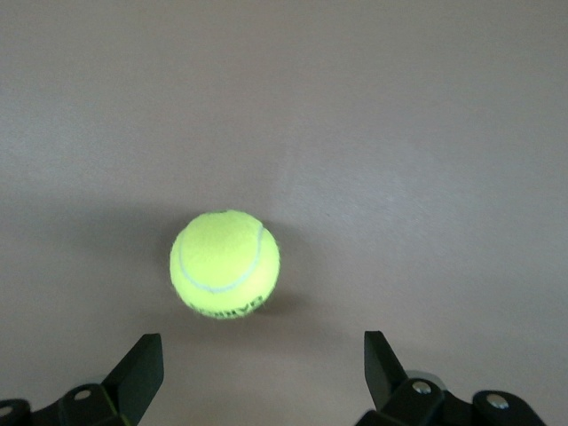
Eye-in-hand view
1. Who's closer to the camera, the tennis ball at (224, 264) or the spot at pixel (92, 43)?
The tennis ball at (224, 264).
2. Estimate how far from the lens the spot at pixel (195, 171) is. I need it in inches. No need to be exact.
It's about 10 in away.
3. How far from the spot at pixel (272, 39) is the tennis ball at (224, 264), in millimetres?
That's roughly 173 mm.
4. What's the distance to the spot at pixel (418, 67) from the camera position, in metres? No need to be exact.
I'd say 0.25 m.
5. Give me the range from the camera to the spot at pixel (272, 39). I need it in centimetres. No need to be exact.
Its depth is about 25 cm.
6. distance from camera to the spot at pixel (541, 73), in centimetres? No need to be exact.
Roughly 26 cm.
